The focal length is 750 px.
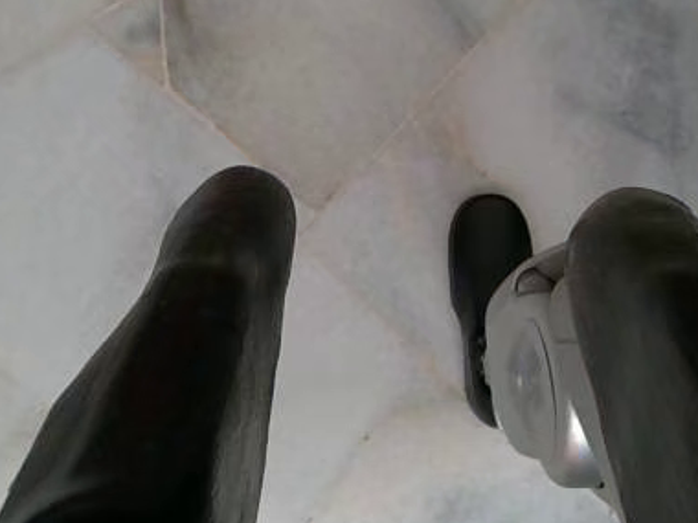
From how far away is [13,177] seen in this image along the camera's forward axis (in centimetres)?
66.5

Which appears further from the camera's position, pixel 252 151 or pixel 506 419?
pixel 252 151

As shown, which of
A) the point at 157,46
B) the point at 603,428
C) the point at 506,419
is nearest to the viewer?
the point at 603,428

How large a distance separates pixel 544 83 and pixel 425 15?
118 mm

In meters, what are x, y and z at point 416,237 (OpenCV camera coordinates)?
(0.058, -0.021, 0.643)

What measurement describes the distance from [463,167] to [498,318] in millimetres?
271

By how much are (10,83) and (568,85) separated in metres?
0.487

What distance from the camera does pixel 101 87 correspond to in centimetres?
64.9

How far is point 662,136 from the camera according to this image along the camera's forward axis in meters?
0.620

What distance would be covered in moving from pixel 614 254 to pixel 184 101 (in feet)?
1.965

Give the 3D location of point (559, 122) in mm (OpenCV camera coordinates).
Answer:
(180, -119, 625)

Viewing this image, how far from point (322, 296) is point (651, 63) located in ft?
1.134

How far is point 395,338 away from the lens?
2.140ft

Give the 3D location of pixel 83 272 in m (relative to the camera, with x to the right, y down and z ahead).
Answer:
(-0.234, 0.009, 0.670)

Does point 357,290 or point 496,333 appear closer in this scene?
point 496,333

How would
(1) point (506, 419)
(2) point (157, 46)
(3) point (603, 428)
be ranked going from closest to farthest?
1. (3) point (603, 428)
2. (1) point (506, 419)
3. (2) point (157, 46)

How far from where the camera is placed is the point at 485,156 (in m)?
0.632

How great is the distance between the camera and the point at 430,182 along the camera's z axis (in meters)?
0.637

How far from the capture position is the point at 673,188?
0.626 m

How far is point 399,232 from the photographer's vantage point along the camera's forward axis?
0.643 m

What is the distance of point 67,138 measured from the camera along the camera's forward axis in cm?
65.7

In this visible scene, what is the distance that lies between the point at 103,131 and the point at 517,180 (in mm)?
362
